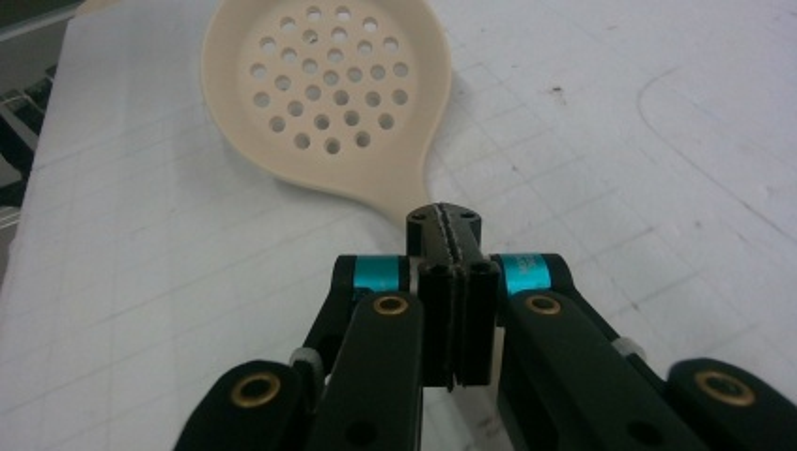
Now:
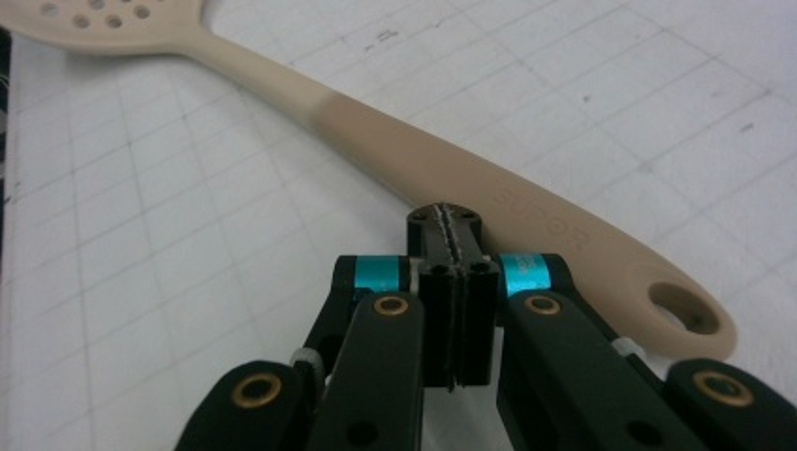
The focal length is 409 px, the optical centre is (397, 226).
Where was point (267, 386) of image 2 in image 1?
on the gripper
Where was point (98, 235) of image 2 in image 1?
out of view
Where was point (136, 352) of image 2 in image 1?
out of view
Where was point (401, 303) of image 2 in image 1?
on the gripper
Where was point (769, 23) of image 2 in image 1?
out of view
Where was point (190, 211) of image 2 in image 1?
out of view
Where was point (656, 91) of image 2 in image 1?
out of view
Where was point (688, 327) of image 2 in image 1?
out of view
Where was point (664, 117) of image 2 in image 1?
out of view
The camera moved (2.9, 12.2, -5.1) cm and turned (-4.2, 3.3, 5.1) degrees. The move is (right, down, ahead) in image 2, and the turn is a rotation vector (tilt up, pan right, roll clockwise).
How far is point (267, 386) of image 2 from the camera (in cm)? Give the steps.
Same point in image 1: it moves with the camera, so can't triangulate
Depth by eye ≈ 5.5 cm
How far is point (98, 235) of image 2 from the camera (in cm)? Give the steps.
Same point in image 1: out of view, so can't triangulate
Depth by eye ≈ 13.6 cm
